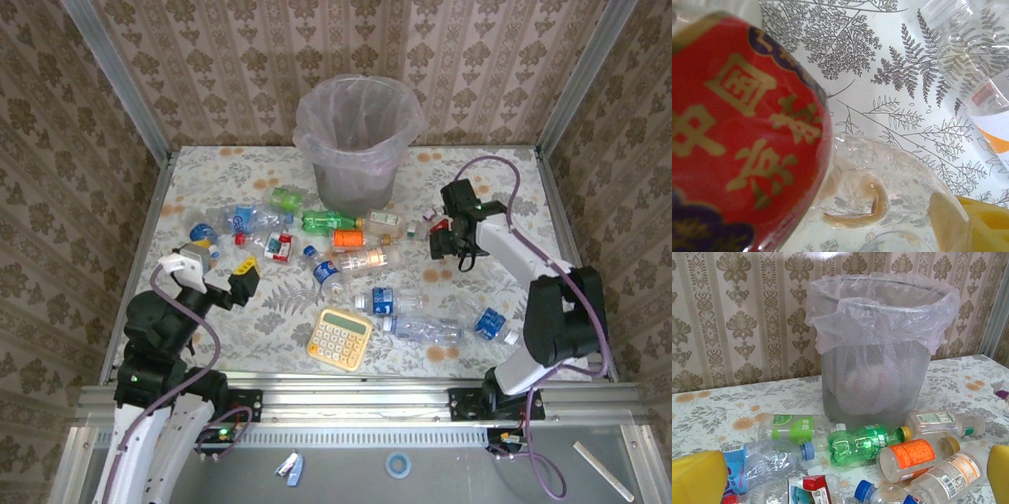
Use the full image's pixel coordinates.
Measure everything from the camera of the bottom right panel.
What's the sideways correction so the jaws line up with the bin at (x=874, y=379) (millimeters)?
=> From here, 41 millimeters right.
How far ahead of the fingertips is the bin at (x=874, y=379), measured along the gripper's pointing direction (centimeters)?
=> Close to 34.0 centimeters.
